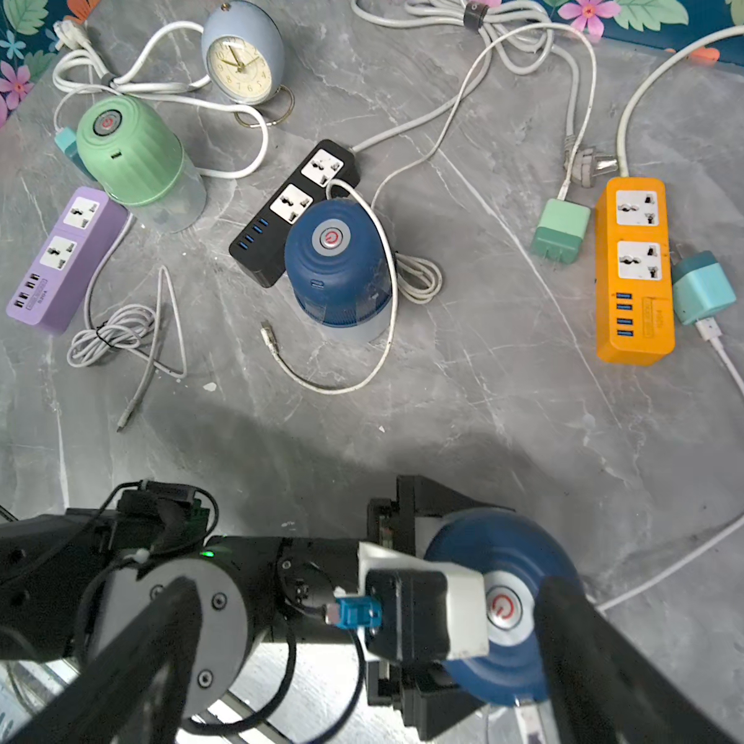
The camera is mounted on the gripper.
(1) If the image were flipped only top to bottom, which side of the teal adapter @ (702, 287) would the black adapter @ (259, 246) be on, right or left?
Solution: left
(2) Which way would a fan aimed from the black adapter @ (259, 246) at the teal adapter @ (702, 287) push the air, right or left as seen by the camera?
Solution: right
